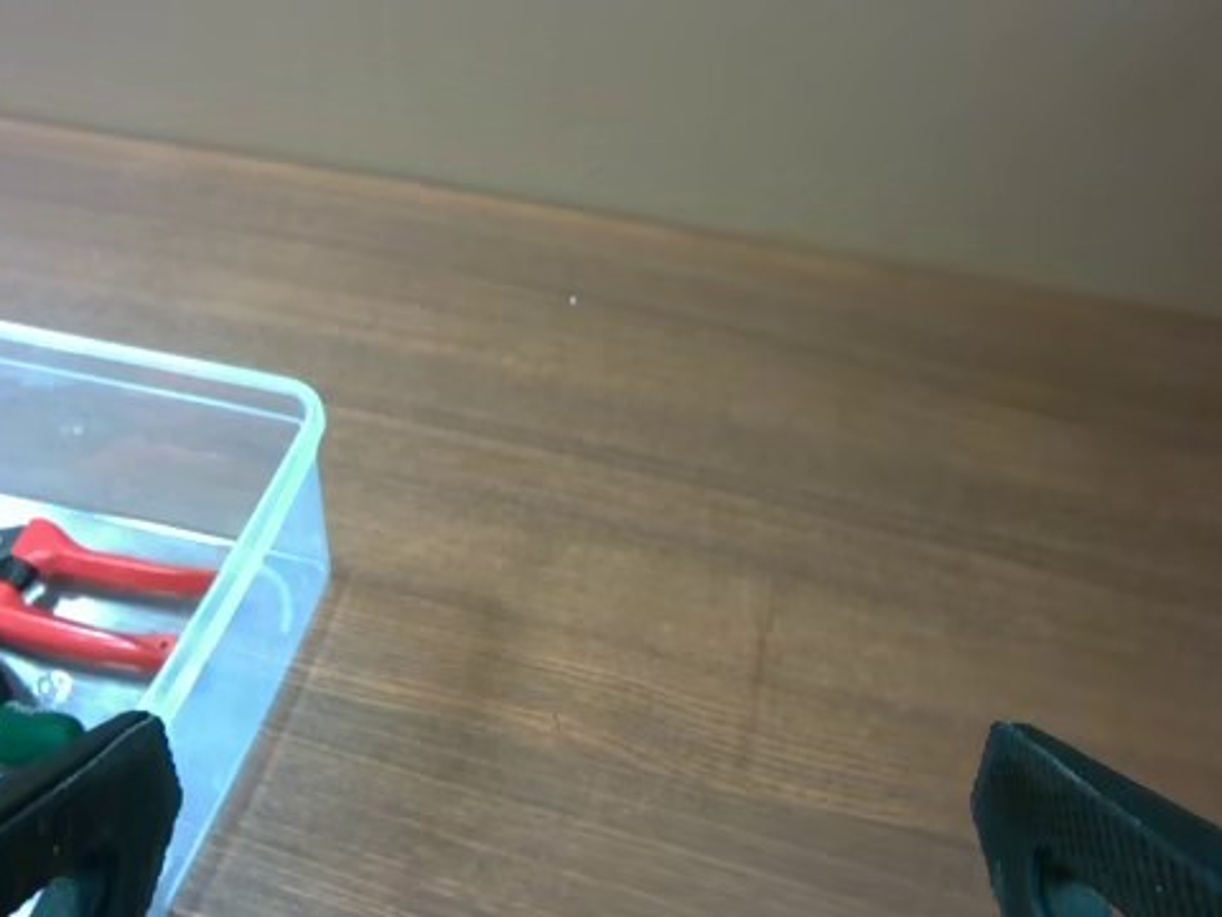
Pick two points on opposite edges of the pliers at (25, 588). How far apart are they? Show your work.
True size: about 5.5 cm
Endpoints: (8, 644), (46, 519)
Apparent size = sqrt((46 - 8)^2 + (644 - 519)^2) = 131 px
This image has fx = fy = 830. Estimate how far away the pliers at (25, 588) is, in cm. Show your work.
Distance = focal length * true size / apparent size = 830 * 5.5 / 131 = 34.8 cm
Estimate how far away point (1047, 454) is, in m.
0.446
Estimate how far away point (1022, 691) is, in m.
0.345
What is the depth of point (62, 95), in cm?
61.0
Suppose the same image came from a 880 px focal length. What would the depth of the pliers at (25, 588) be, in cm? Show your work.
Distance = focal length * true size / apparent size = 880 * 5.5 / 131 = 36.9 cm
